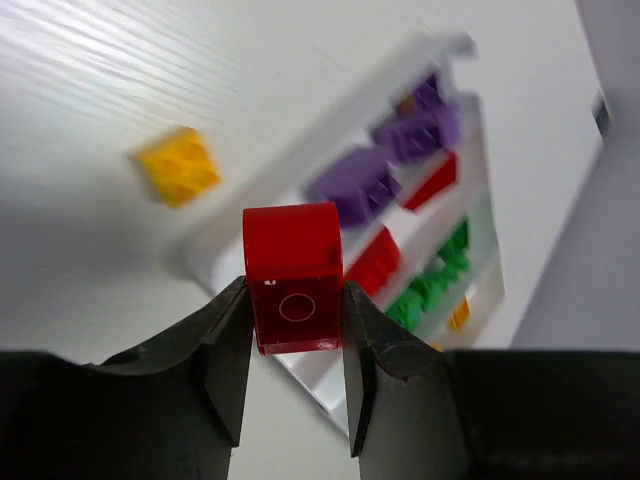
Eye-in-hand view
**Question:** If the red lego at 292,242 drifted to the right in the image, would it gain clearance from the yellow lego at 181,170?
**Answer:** Yes.

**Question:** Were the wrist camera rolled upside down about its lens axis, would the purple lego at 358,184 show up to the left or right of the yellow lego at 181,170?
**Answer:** Left.

